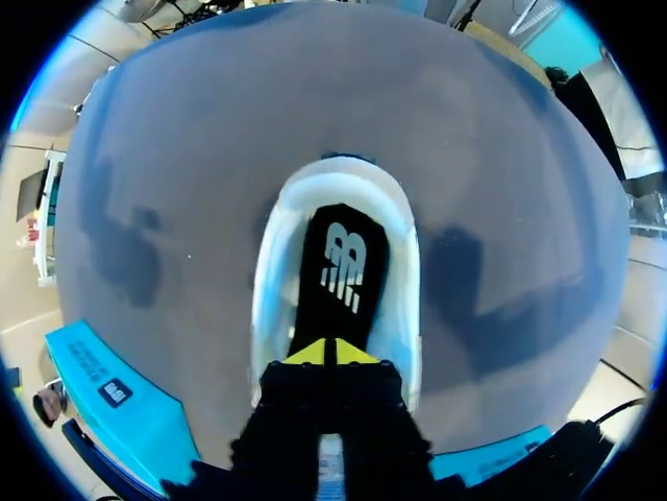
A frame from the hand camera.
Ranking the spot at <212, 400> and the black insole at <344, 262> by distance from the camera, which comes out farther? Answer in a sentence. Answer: Comparing the spot at <212, 400> with the black insole at <344, 262>, the object at greater depth is the spot at <212, 400>.
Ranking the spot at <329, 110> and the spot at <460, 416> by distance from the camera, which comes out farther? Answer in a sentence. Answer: Comparing the spot at <329, 110> with the spot at <460, 416>, the object at greater depth is the spot at <460, 416>.
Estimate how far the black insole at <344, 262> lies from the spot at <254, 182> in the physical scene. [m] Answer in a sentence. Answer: A straight line from the spot at <254, 182> to the black insole at <344, 262> would be 0.116 meters long.
